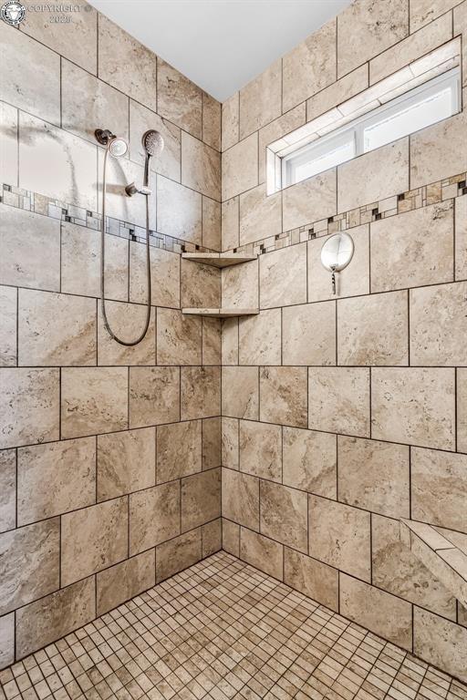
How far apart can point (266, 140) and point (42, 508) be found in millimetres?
2143

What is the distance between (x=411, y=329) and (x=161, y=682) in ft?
5.38

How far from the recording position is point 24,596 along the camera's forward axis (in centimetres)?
143

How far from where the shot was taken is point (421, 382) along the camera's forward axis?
1.44m

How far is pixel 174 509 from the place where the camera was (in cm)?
198

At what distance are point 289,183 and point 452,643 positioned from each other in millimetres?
2266

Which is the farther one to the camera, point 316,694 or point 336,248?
point 336,248

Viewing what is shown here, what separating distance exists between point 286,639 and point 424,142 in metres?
2.12

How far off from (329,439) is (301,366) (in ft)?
1.24

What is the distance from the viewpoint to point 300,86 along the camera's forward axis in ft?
6.23

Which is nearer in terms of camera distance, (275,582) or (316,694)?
(316,694)

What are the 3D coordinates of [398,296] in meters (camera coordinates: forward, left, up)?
(1.51, -0.68, 0.22)

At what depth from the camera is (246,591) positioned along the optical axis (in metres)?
1.84

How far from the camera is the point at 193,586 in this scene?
1889 millimetres

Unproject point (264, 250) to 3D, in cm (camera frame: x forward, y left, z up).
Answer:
(204, -18, 56)

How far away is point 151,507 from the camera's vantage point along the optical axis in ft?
6.15

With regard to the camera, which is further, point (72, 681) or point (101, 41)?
point (101, 41)

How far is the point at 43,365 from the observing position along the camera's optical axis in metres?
1.50

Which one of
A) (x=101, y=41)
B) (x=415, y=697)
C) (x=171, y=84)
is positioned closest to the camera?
(x=415, y=697)

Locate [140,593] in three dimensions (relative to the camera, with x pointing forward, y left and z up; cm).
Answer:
(181, 46, -121)

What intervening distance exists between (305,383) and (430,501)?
28.2 inches

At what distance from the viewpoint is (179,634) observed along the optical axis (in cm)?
156

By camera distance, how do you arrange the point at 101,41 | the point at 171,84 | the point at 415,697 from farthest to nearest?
the point at 171,84 > the point at 101,41 > the point at 415,697
